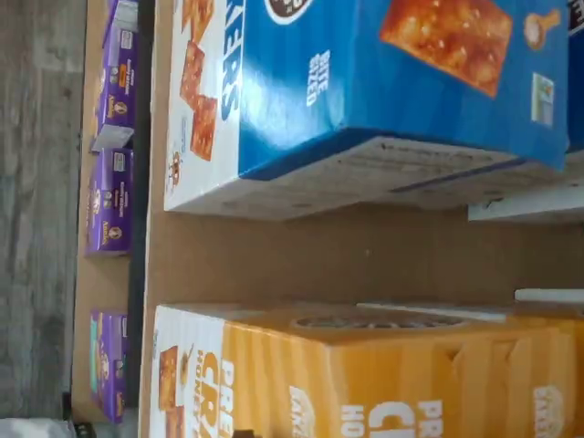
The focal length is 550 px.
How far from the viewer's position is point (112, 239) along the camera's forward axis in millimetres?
745

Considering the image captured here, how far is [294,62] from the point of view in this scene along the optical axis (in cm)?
16.2

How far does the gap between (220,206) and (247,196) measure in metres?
0.045

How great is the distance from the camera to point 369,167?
6.86 inches

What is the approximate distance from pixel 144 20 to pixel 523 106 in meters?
0.295

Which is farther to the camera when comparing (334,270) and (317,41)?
(334,270)

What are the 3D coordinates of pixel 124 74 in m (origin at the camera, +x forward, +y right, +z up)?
(0.769, -0.243, 0.214)

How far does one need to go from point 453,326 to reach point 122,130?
0.716 meters

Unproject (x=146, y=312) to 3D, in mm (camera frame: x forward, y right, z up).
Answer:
(313, -87, -47)

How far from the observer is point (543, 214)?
0.376 metres

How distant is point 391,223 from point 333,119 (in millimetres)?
262

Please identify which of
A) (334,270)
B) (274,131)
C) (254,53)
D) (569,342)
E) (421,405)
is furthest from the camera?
(334,270)

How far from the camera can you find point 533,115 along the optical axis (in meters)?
0.146

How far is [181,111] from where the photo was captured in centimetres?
28.8

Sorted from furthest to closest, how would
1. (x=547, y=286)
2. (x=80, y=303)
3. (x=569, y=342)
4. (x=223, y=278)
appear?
(x=80, y=303) → (x=547, y=286) → (x=223, y=278) → (x=569, y=342)

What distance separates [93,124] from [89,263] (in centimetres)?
23.0

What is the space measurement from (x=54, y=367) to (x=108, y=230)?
0.361m

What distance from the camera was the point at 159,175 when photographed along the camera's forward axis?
0.321m

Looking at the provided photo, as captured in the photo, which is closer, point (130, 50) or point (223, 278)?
point (223, 278)

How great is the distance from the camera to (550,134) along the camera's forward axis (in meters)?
0.149

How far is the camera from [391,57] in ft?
0.427

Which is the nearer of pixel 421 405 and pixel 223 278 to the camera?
pixel 421 405

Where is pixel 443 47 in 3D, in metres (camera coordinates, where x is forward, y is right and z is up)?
(0.134, 0.035, 0.044)
